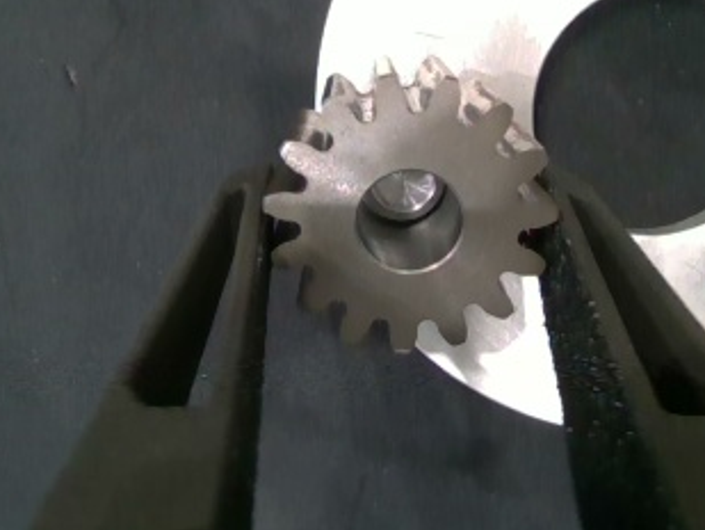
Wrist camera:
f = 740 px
Which one is more in the foreground, the spot at pixel (633, 122) or the pin located at (404, 204)?
Between the spot at pixel (633, 122) and the pin located at (404, 204), the one more in the foreground is the pin located at (404, 204).
So how far away from us is the spot at pixel (523, 231) in this picture (cm)?
From where the picture was taken, the spot at pixel (523, 231) is about 11.2 centimetres away.
Would you say the spot at pixel (662, 352) sits under 5.7 centimetres away from the camera?
no
Estimate the distance between the camera and the spot at pixel (158, 410). (Unit: cm)
The depth at the spot at pixel (158, 410) is 7.7 centimetres.
What's the camera depth reading for the spot at pixel (530, 416) (cm)?
Relative to the camera, the spot at pixel (530, 416) sits at a depth of 17.2 centimetres.
